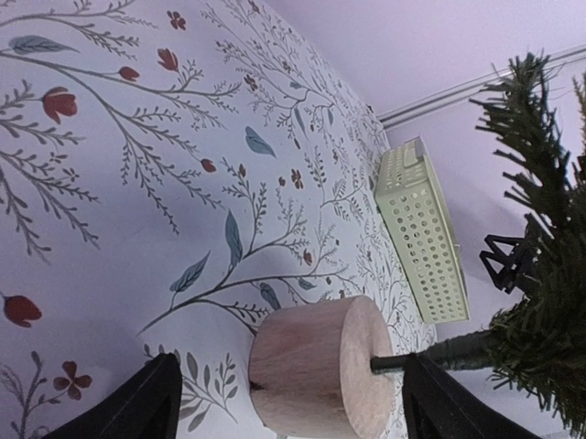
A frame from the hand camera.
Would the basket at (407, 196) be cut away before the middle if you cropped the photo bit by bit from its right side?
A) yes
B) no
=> A)
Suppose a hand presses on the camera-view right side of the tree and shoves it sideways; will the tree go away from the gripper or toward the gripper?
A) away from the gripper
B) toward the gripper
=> B)
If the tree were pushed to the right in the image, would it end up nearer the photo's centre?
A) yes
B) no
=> B)
